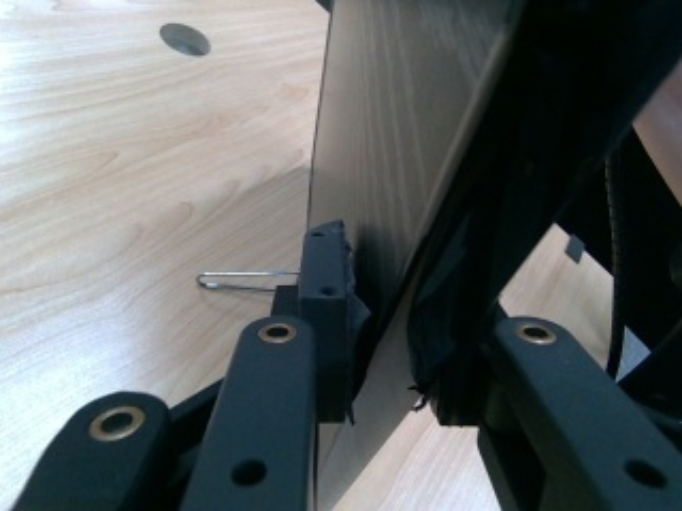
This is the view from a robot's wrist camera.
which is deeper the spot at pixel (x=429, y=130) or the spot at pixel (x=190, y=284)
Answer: The spot at pixel (x=190, y=284)
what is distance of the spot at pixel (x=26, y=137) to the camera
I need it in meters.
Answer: About 0.307m
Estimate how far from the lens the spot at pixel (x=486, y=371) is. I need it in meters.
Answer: About 0.079m
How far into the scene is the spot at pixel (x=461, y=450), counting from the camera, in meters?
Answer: About 0.327m
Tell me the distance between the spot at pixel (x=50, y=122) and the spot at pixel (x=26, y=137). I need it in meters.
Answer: About 0.022m
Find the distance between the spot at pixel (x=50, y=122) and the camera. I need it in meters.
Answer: About 0.322m
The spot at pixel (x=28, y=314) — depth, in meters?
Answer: About 0.247m
